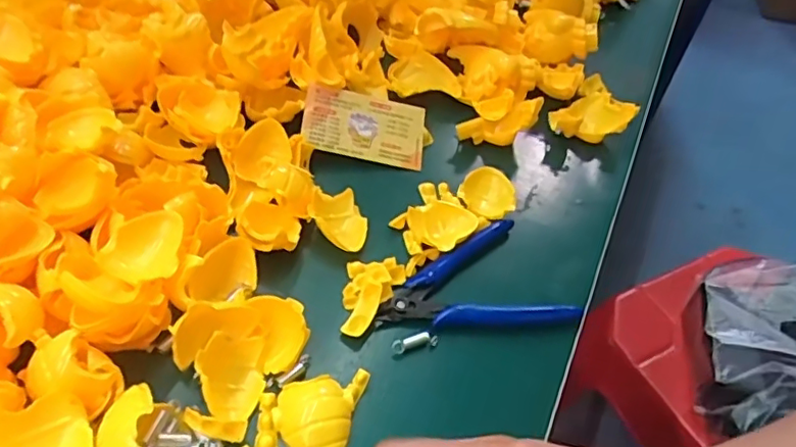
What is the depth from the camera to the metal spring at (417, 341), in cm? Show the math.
Edges: (391, 347), (438, 337)
True size across the line of sight: about 2.7 cm
Apparent size = sqrt((438 - 391)^2 + (347 - 337)^2) = 48 px
Focal length: about 590 px
Depth = focal length * true size / apparent size = 590 * 2.7 / 48 = 33.2 cm
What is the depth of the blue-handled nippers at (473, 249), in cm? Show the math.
Edges: (376, 316), (581, 309)
True size across the line of sight: about 12.8 cm
Apparent size = sqrt((581 - 376)^2 + (316 - 309)^2) = 205 px
Depth = focal length * true size / apparent size = 590 * 12.8 / 205 = 36.8 cm
